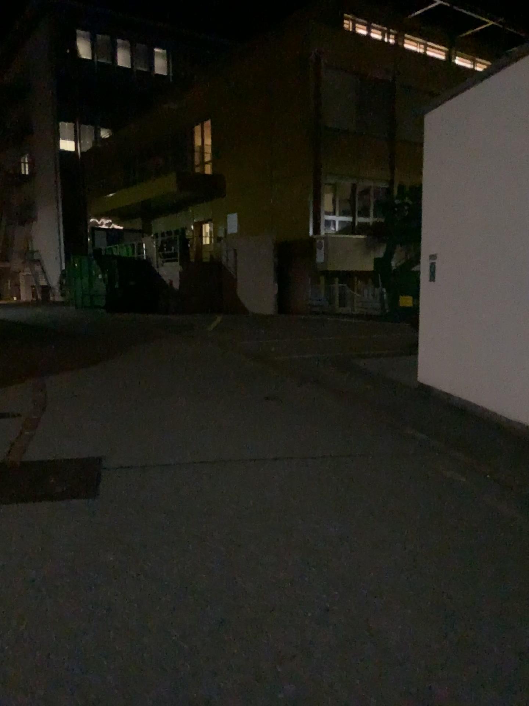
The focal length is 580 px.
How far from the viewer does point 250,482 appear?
4.00 meters

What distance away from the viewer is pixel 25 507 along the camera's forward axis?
3.54 meters

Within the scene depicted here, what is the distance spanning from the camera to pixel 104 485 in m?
3.88

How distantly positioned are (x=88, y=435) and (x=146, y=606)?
2631 mm

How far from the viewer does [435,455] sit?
465 centimetres

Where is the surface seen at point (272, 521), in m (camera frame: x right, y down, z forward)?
(0.06, 1.03, 3.42)

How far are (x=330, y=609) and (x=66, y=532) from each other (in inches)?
60.6

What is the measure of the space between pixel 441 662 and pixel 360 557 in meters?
0.82

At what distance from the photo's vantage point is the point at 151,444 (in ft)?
15.5

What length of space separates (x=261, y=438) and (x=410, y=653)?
2.74 meters

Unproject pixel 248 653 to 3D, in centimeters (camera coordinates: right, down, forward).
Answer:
(-6, 119, 224)

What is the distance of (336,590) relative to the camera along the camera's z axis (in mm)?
2695

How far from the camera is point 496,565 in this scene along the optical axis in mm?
2988

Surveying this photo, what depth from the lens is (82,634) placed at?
7.64ft

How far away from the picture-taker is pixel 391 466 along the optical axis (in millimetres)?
4387

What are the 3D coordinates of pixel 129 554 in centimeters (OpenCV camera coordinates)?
(-68, 107, 297)

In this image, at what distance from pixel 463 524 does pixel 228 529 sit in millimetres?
1394
